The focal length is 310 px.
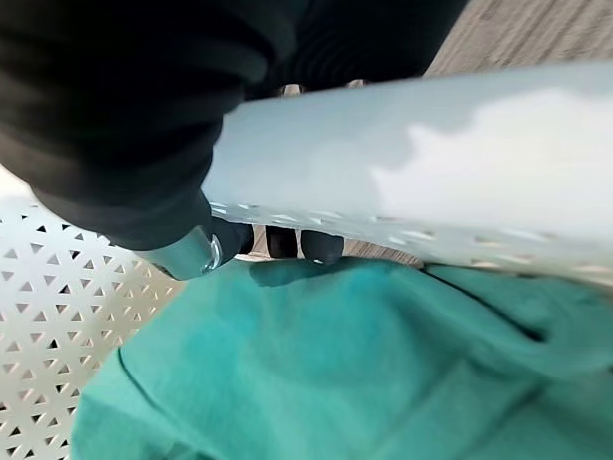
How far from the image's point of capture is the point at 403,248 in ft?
0.301

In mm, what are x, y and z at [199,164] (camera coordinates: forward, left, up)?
(66, 23, 14)

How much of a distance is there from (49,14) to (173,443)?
0.425ft

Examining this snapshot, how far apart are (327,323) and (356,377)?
0.063ft

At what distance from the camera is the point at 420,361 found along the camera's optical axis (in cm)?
9.9

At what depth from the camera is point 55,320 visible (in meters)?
0.159

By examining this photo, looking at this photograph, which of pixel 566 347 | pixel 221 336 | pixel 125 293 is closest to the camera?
pixel 566 347

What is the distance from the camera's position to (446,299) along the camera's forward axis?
3.98 inches

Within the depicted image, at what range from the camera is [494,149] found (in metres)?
0.054

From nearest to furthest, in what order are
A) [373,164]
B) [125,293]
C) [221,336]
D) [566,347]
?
[373,164] < [566,347] < [221,336] < [125,293]

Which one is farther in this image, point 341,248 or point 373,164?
point 341,248

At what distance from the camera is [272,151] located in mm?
71

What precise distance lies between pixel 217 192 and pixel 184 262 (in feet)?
0.080

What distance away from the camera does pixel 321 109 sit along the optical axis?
0.066 m

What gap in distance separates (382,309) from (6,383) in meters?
0.187

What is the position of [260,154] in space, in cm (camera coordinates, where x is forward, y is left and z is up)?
(7.2, 1.1, 1.7)

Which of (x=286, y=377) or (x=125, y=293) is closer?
(x=286, y=377)

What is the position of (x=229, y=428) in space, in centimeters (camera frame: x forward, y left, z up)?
(10.5, 2.7, -6.9)

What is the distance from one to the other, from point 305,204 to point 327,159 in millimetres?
12

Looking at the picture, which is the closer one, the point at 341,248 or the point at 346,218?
the point at 346,218

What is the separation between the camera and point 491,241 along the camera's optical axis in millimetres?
67

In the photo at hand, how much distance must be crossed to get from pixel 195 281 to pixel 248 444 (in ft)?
0.211

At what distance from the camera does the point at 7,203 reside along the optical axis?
0.471ft
